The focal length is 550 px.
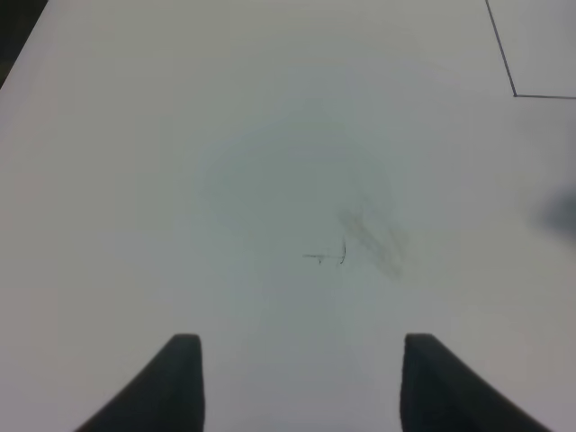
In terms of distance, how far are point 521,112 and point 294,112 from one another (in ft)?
0.659

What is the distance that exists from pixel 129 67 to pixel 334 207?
25.1cm

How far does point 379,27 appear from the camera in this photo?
55.8cm

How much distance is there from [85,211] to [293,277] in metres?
0.174

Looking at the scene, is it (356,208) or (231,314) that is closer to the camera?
(231,314)

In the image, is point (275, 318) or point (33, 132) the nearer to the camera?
point (275, 318)

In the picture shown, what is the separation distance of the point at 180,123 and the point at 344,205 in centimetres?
16.6

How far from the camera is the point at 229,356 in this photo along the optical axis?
14.46 inches

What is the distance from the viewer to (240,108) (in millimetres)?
497

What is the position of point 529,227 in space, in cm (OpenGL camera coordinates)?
(18.6, -1.1, -42.3)

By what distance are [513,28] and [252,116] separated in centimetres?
28.4

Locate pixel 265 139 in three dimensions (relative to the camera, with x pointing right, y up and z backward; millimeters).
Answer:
(-19, 64, -475)

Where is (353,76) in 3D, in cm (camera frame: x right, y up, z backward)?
(6.3, 12.9, -51.9)

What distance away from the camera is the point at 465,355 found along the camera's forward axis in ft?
1.202

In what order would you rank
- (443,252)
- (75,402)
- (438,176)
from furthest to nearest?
(438,176) → (443,252) → (75,402)

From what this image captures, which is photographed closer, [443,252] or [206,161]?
[443,252]

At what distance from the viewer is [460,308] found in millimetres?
386

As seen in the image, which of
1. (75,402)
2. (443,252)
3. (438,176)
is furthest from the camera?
(438,176)

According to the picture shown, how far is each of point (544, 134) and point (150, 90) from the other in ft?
1.156

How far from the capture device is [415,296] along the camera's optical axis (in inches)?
15.40

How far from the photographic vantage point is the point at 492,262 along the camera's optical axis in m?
0.406

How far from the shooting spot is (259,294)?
0.393 m

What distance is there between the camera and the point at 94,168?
18.07 inches
